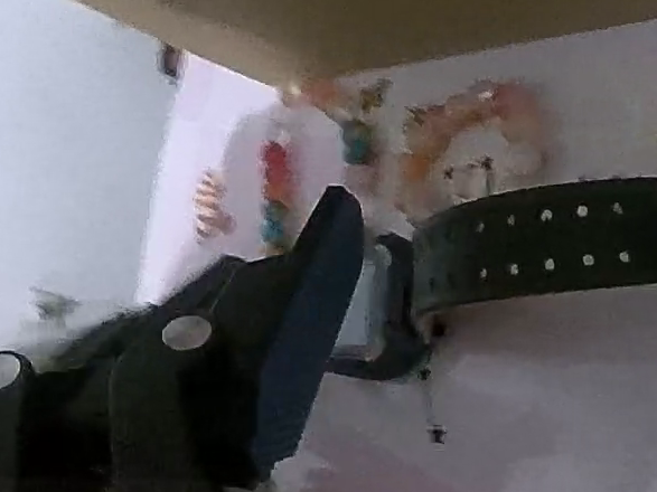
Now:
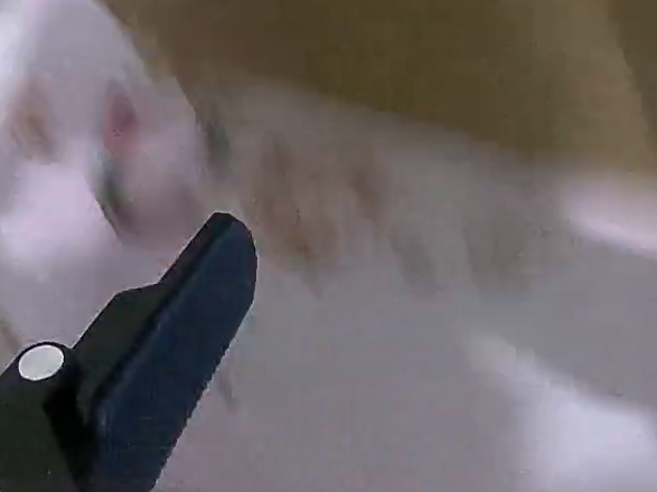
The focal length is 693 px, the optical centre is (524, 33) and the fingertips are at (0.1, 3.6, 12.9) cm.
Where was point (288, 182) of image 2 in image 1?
[435, 147]
